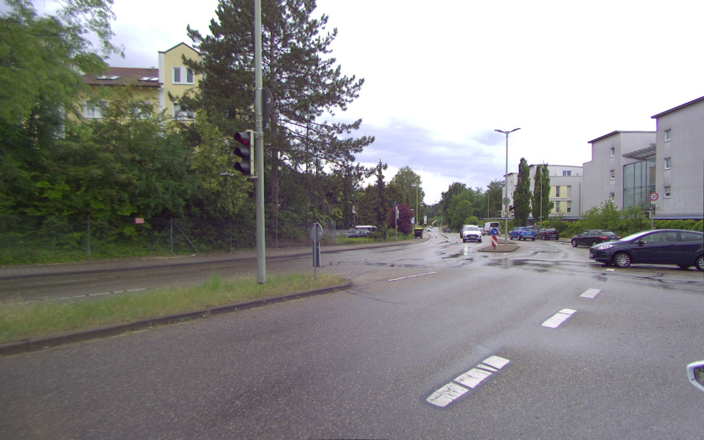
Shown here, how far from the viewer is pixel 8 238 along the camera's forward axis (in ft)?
40.2

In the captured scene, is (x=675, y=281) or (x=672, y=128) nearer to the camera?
(x=675, y=281)

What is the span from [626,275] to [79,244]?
19323mm

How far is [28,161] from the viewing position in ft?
42.8

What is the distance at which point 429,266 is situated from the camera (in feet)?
43.7

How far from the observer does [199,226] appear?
17.7 m

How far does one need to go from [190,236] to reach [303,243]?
7028 millimetres

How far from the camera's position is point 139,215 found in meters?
16.4

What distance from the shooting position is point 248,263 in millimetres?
15778

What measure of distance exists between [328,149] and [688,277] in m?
15.8

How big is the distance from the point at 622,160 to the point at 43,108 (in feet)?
180

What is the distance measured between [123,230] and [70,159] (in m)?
3.19

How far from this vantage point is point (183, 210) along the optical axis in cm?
1699

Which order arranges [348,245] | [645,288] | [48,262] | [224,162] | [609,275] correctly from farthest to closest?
1. [348,245]
2. [224,162]
3. [48,262]
4. [609,275]
5. [645,288]

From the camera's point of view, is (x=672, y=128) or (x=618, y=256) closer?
(x=618, y=256)

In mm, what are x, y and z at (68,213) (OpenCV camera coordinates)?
(-10574, -328, 13355)

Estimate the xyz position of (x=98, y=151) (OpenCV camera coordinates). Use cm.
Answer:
(-995, -264, 1403)

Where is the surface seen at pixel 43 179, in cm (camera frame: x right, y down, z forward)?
(-1114, -150, 1293)

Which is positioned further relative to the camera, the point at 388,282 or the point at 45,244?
the point at 45,244

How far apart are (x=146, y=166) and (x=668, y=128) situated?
45.9 metres

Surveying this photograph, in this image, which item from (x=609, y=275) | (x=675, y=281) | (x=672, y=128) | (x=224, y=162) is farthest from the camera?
(x=672, y=128)

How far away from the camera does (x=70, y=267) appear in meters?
12.8

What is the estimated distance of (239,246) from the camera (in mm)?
18662
